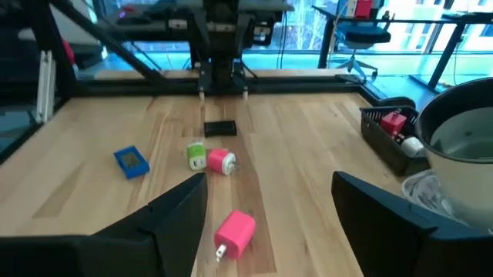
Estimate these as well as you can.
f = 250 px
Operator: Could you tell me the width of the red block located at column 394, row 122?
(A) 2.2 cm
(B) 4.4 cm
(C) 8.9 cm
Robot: B
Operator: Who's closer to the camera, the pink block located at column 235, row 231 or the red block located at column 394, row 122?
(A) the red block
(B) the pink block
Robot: B
